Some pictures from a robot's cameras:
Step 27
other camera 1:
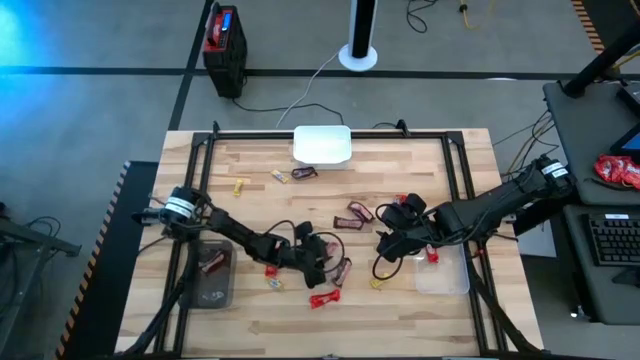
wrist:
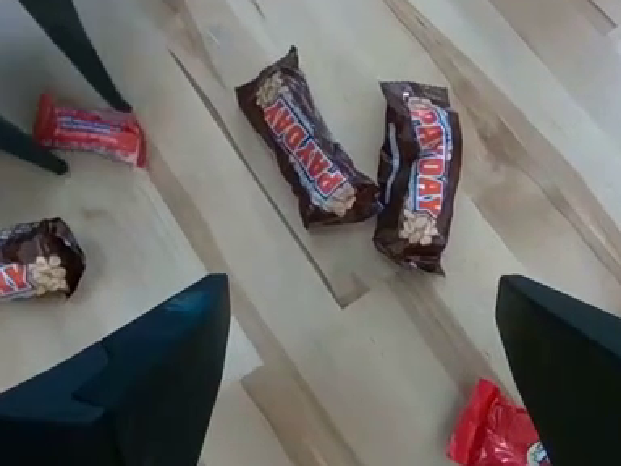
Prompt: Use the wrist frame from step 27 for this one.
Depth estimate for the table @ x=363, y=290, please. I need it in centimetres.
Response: 25.2cm

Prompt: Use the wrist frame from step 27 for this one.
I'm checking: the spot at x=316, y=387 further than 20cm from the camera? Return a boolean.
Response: true

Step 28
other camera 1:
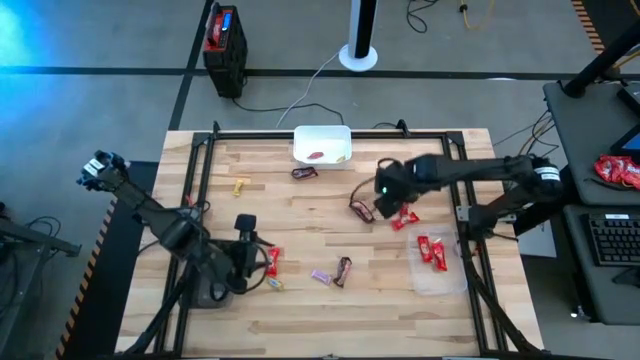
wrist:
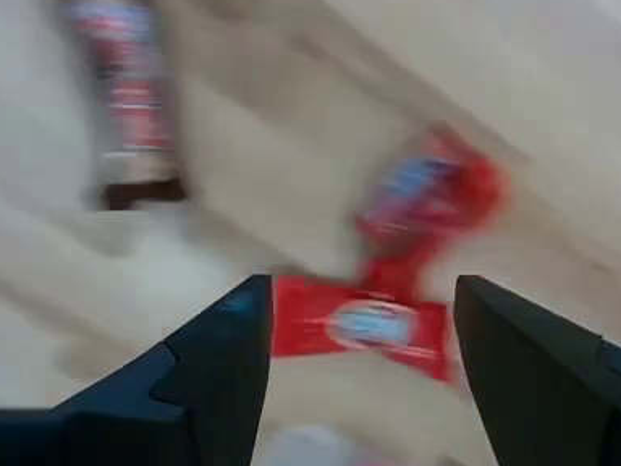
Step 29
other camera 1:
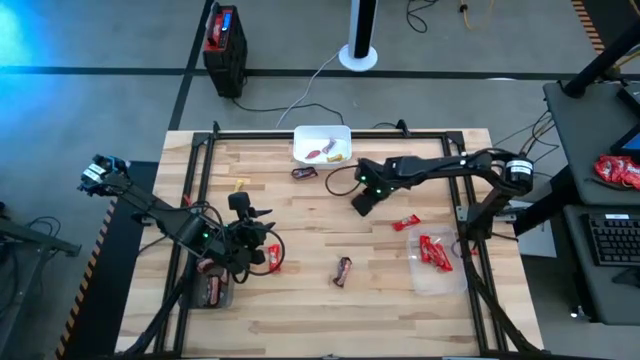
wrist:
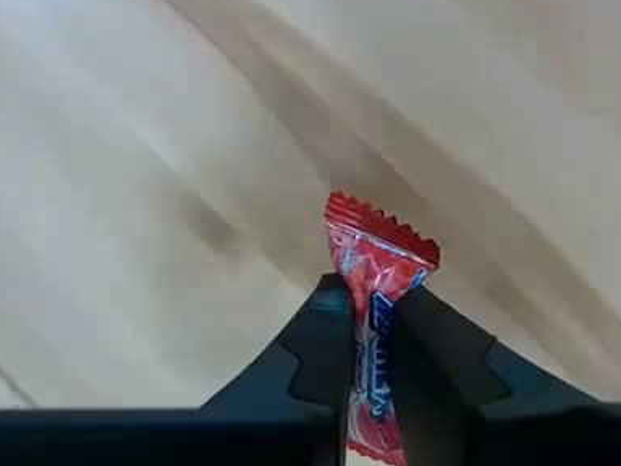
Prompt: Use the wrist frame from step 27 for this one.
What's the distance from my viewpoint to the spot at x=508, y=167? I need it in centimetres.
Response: 27.2cm

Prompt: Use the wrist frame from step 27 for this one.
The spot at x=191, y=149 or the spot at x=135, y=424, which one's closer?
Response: the spot at x=135, y=424

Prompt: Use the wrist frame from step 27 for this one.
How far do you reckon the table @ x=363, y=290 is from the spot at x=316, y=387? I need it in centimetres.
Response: 5.0cm

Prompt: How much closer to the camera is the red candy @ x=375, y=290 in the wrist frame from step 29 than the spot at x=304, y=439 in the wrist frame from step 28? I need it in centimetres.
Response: 16.8cm

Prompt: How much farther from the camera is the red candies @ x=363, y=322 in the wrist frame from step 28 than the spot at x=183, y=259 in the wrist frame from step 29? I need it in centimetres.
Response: 7.9cm

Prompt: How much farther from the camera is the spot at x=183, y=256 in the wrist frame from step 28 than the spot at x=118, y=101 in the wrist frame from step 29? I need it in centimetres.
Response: 9.0cm

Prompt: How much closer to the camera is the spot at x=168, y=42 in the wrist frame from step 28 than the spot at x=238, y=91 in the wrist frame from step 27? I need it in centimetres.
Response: 4.9cm

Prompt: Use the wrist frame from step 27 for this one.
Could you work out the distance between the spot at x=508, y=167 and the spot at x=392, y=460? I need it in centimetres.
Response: 15.6cm

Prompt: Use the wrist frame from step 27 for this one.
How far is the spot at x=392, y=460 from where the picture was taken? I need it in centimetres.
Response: 23.2cm

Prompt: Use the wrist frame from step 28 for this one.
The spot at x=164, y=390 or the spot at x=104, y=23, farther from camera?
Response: the spot at x=104, y=23

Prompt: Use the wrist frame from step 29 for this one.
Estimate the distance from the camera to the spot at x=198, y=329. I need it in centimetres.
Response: 15.8cm

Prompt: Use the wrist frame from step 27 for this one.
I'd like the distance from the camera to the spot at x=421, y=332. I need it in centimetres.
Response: 24.8cm

